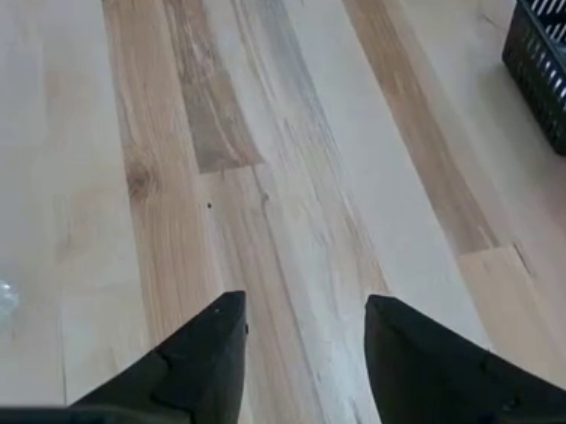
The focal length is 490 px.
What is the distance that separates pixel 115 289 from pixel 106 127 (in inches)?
4.31

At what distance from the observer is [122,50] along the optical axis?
0.338 metres

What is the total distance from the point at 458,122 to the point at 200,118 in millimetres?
169

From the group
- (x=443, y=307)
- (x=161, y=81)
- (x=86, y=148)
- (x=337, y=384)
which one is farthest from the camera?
(x=161, y=81)

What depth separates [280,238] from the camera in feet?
0.925

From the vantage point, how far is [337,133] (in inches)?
12.57

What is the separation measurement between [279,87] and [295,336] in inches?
6.58

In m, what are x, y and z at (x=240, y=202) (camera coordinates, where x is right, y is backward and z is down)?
(-0.026, -0.290, -0.006)

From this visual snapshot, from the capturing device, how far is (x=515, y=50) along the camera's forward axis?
0.335 metres

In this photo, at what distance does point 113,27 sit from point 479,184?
270 mm

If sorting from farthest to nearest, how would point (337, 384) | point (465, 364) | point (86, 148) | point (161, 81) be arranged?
point (161, 81)
point (86, 148)
point (337, 384)
point (465, 364)

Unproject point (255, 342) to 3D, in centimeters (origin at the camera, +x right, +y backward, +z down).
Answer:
(-1.5, -25.3, 6.8)

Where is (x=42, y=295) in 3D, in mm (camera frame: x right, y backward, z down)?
(-129, -255, 45)

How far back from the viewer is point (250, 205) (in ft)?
0.952

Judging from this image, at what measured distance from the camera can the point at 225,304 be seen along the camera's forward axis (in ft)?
0.318

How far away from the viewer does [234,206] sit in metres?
0.289

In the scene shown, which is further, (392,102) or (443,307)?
(392,102)

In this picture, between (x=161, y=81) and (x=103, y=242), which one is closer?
(x=103, y=242)

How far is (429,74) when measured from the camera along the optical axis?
1.144 ft

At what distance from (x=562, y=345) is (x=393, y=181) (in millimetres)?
128

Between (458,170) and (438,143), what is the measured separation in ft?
0.072

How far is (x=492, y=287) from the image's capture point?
0.913ft

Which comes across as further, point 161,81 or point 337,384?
point 161,81
